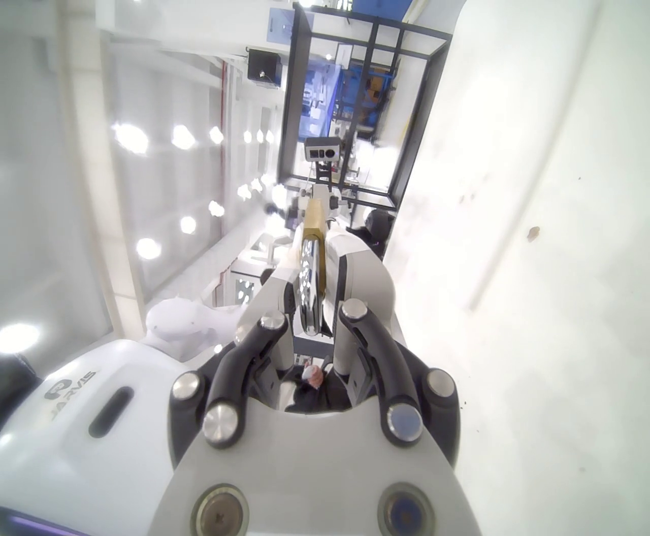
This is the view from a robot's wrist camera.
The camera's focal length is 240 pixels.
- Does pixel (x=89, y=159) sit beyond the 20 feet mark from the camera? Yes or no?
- no
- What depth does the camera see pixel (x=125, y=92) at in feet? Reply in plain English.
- Measured from the camera, pixel (x=125, y=92) is 10.4 feet away.
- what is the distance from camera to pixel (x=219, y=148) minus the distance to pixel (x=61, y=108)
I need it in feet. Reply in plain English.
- The depth of pixel (x=219, y=148) exceeds that of pixel (x=61, y=108) by 7.8 feet.
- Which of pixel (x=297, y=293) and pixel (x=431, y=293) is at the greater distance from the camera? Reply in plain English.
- In terms of distance to the camera, between pixel (x=297, y=293) and pixel (x=431, y=293) the larger belongs to pixel (x=431, y=293).
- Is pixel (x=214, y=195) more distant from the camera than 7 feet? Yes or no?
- yes
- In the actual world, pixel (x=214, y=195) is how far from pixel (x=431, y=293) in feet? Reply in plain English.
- The real-world distance between pixel (x=214, y=195) and pixel (x=431, y=293) is approximately 18.7 feet.
